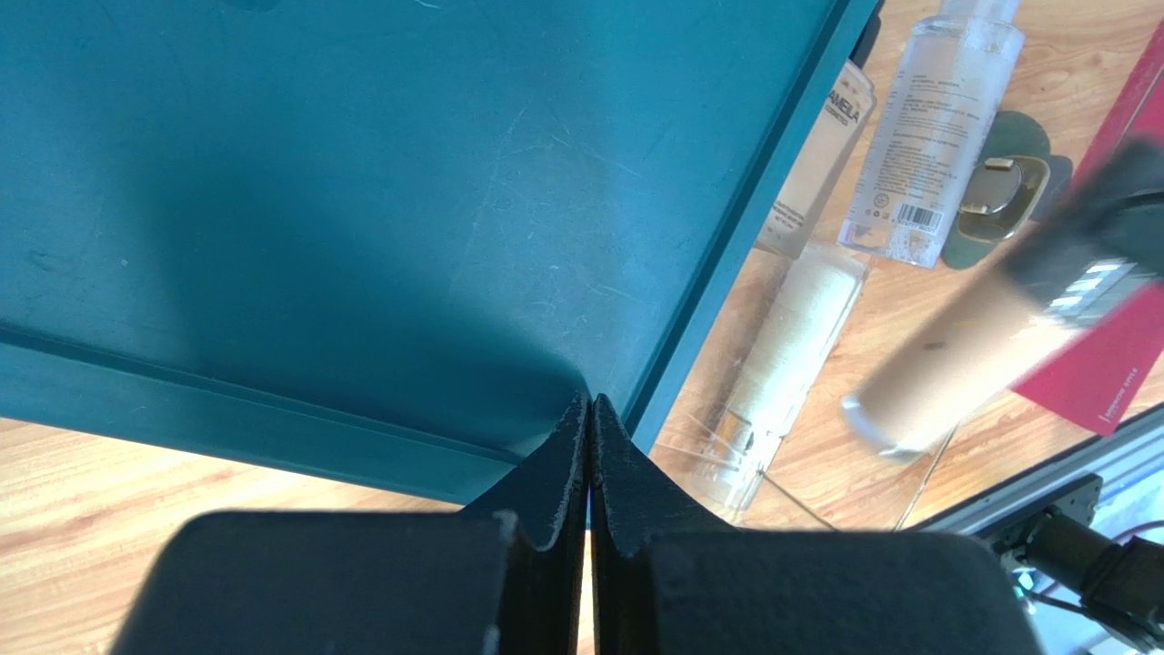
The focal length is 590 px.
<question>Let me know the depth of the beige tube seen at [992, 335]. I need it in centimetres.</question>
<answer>17 cm</answer>
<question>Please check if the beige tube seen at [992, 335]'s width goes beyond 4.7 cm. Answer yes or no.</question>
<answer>no</answer>
